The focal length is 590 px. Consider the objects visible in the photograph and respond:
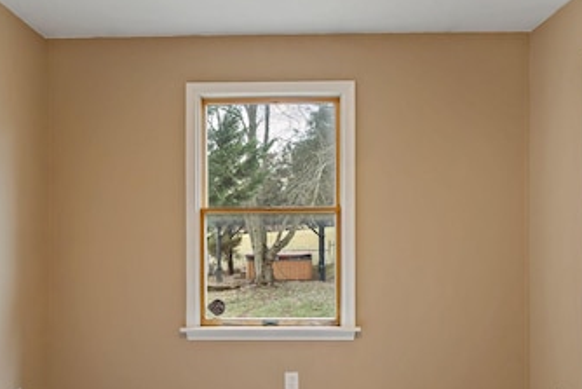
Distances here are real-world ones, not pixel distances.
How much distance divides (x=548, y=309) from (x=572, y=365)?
367mm

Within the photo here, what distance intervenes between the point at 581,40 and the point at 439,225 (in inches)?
47.1

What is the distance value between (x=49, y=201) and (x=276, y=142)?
1409 mm

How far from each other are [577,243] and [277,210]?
162cm

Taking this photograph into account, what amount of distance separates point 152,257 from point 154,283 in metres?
0.16

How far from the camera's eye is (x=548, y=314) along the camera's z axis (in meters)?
3.25

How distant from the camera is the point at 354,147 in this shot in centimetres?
352

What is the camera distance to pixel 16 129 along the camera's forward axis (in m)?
3.12

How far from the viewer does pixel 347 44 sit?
11.7ft

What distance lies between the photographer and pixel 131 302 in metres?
3.47

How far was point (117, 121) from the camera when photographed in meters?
3.53

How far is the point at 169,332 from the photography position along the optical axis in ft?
11.3

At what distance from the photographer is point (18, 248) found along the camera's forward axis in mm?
3095

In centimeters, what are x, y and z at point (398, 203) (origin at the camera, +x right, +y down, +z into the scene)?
(63, 6, 352)

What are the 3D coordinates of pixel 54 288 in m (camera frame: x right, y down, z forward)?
(-1.43, 0.57, 3.47)

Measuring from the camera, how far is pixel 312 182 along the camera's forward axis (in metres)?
3.58

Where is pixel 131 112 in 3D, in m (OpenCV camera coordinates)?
(-0.96, -0.49, 3.54)

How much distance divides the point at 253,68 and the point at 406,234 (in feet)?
4.40
